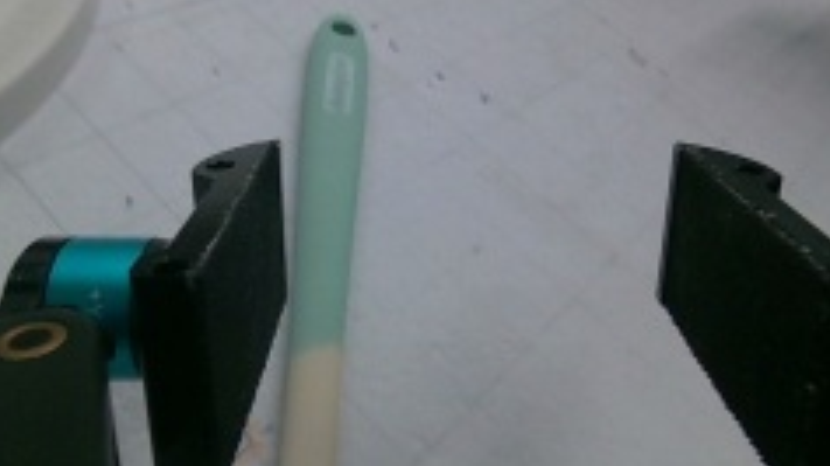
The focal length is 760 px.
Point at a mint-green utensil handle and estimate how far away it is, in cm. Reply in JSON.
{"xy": [334, 113], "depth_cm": 18.5}
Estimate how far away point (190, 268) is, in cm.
7.0
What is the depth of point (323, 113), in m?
0.184
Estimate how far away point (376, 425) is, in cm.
13.7
